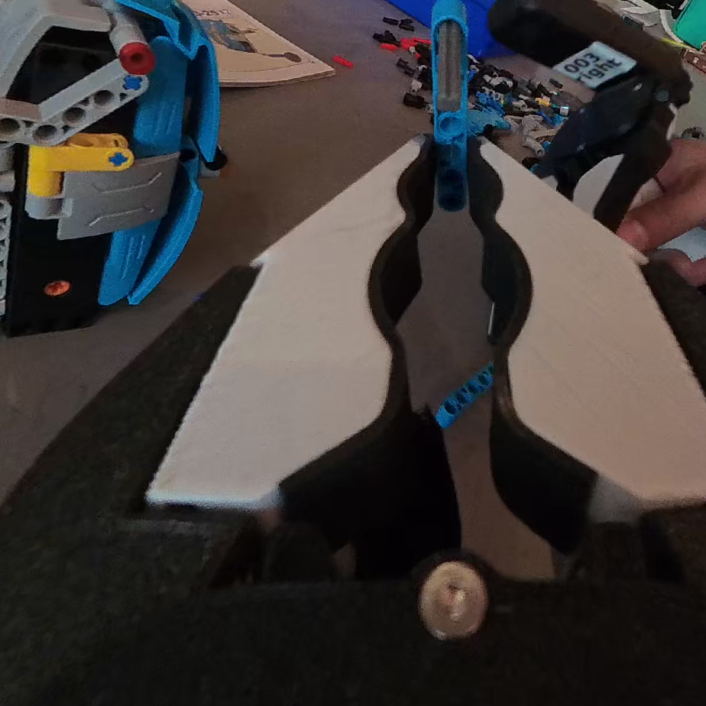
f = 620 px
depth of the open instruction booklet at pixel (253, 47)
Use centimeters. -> Roughly 42 cm from the viewpoint.
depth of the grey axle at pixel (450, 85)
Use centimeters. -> Roughly 12 cm from the viewpoint.
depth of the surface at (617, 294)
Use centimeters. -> Roughly 8 cm from the viewpoint.
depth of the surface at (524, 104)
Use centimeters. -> Roughly 52 cm from the viewpoint.
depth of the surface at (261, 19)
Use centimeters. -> Roughly 47 cm from the viewpoint.
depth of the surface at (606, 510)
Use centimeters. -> Roughly 7 cm from the viewpoint.
